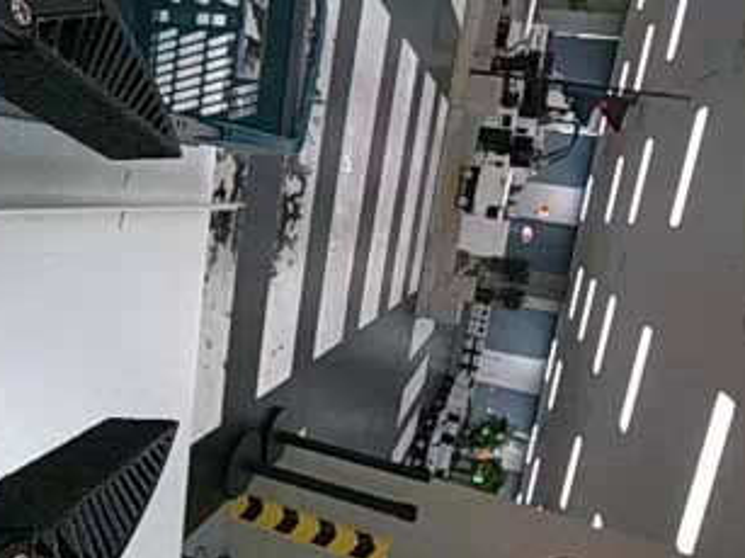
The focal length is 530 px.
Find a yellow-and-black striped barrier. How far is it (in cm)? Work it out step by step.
Location: (304, 527)
Opposite edges: (231, 505), (386, 555)
Apparent span = √((386 - 231)² + (555 - 505)²) = 163 px
Real span ≈ 78.1 cm
Depth = focal length · real span / apparent span = 530 · 78.1 / 163 = 253.9 cm
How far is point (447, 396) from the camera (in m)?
11.44
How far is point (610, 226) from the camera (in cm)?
943.5
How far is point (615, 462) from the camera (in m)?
6.09
